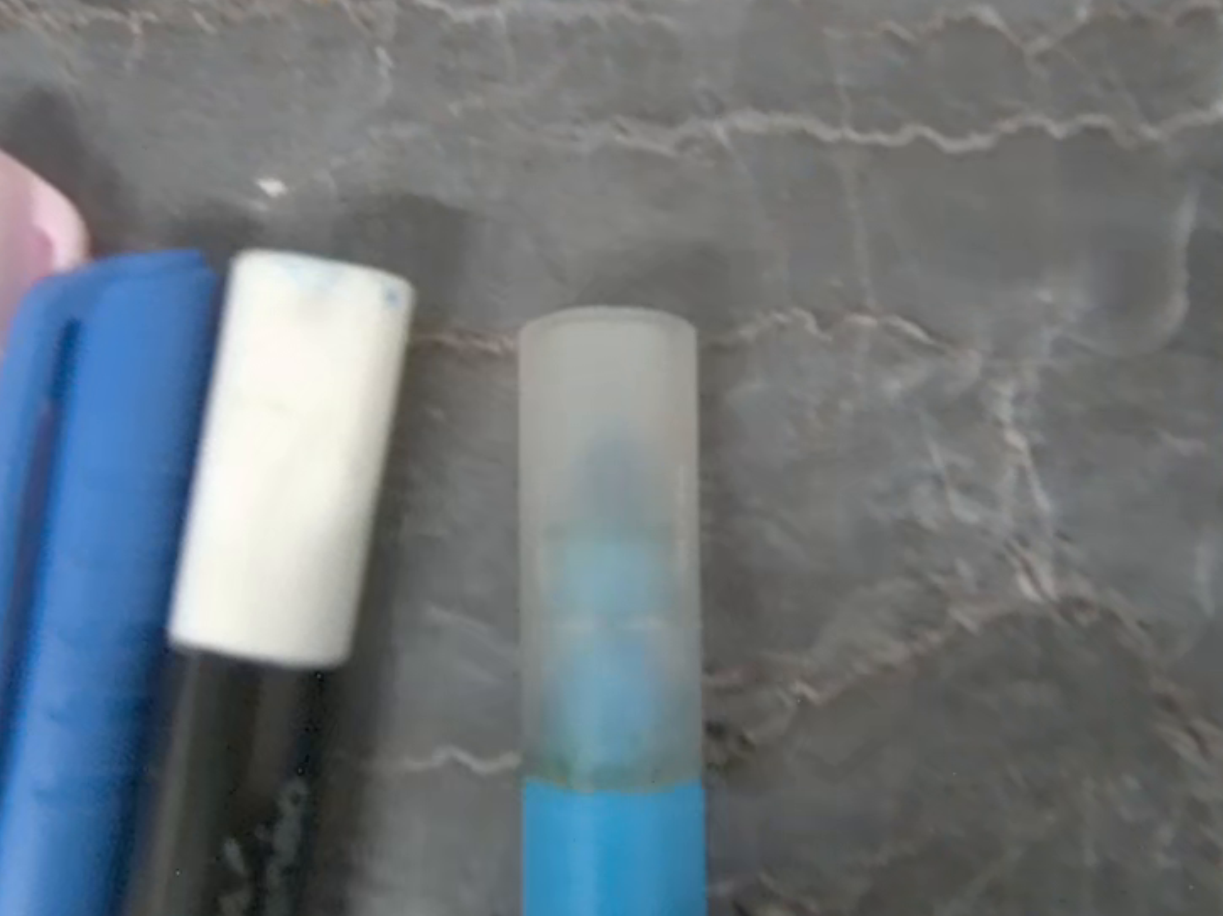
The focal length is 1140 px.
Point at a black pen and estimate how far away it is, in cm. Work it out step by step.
Position in the image: (314, 329)
Edges: (133, 854), (300, 884)
Apparent size = √((300 − 133)² + (884 − 854)²) = 170 px
Real size ≈ 1.3 cm
Depth = focal length × real size ÷ apparent size = 1140 × 1.3 ÷ 170 = 8.7 cm
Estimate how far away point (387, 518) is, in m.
0.106
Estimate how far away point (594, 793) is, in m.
0.087
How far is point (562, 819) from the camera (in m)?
0.088
